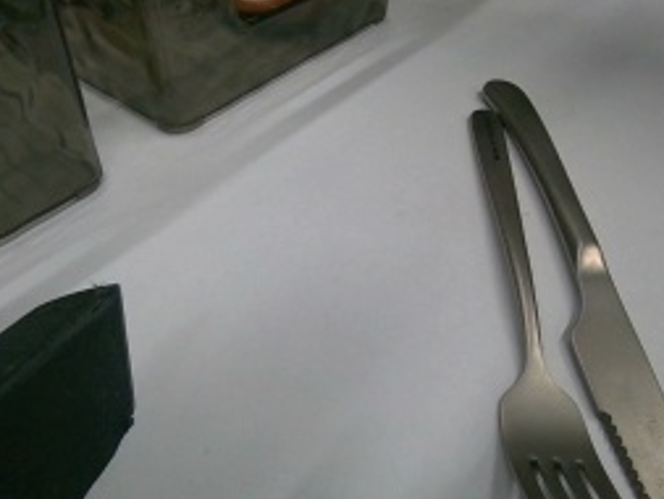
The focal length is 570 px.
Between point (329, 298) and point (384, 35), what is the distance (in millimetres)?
176

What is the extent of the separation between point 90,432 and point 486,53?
271 millimetres

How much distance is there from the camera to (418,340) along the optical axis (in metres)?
0.169

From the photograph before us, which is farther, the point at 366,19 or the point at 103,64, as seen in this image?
the point at 366,19

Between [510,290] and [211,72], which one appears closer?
[510,290]

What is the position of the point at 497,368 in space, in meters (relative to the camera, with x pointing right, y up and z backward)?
(0.048, -0.035, -0.164)

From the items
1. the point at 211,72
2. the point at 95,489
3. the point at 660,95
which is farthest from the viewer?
the point at 660,95

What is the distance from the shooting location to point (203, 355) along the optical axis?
6.38 inches

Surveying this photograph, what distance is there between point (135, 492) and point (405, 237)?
0.376 feet

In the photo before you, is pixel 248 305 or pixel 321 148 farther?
pixel 321 148

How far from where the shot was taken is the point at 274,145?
0.230 meters

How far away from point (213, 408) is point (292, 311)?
0.038m

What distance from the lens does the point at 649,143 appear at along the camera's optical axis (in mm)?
247

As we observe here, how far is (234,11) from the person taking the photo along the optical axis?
219mm

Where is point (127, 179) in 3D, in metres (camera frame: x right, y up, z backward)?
(-0.074, 0.025, -0.211)

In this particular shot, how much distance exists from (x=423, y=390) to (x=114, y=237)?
11.2cm

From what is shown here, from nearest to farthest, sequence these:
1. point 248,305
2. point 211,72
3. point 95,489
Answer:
1. point 95,489
2. point 248,305
3. point 211,72

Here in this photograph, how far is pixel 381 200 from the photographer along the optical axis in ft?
0.691

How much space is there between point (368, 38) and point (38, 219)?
0.602 ft

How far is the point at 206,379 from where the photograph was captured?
0.157 m

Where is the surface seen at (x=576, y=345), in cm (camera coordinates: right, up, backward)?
(7.3, -2.9, -16.6)

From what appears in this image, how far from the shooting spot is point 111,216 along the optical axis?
19.7 cm

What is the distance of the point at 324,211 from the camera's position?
8.08 inches
